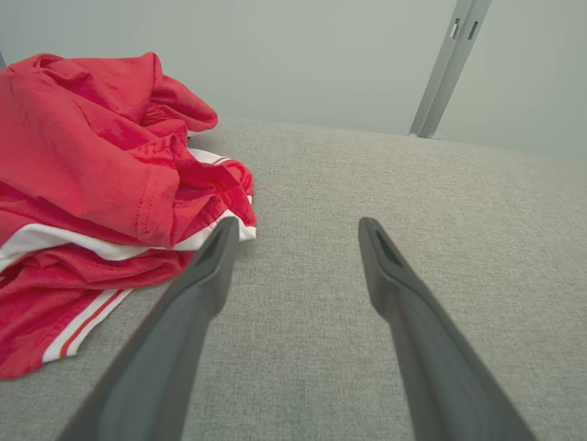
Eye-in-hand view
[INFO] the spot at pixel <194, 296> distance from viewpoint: 7 cm.
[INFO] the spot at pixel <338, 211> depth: 27 cm.
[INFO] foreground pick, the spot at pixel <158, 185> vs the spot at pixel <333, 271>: The spot at pixel <158, 185>.
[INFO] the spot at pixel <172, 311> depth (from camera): 7 cm.
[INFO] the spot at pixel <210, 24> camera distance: 59 cm.
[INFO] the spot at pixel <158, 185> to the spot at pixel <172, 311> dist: 11 cm.
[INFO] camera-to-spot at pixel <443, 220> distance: 27 cm.
